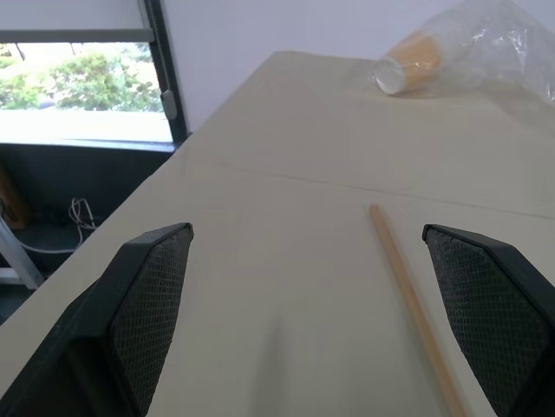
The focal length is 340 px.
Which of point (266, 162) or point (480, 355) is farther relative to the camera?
point (266, 162)

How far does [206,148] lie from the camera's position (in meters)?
0.375

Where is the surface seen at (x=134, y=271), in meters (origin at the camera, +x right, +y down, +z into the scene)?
(-0.028, 0.012, 0.068)

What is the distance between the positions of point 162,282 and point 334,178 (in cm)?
26.4

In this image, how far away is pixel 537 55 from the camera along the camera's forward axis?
1.381ft

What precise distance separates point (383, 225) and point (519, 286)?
0.209 meters

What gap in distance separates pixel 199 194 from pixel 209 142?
96 millimetres

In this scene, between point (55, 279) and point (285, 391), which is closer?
point (285, 391)

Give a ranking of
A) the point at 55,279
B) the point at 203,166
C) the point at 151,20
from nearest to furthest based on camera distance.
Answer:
the point at 55,279
the point at 203,166
the point at 151,20

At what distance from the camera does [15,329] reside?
20.1 centimetres

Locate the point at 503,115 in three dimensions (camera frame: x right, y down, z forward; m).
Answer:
(0.297, -0.123, 0.445)

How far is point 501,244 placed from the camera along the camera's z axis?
3.01 inches

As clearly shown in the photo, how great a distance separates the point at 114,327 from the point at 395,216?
0.254 m

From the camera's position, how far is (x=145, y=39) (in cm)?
85.8

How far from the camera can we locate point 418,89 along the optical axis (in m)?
0.469

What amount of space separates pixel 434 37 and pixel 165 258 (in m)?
0.514

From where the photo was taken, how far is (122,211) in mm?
293

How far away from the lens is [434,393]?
16.4cm

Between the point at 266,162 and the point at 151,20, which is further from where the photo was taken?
the point at 151,20

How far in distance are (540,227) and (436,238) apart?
0.236 m

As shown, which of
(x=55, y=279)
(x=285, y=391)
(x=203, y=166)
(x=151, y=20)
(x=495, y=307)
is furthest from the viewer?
(x=151, y=20)

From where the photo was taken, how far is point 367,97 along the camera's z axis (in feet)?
1.591

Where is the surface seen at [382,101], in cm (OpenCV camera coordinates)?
(14.7, -15.1, 47.8)
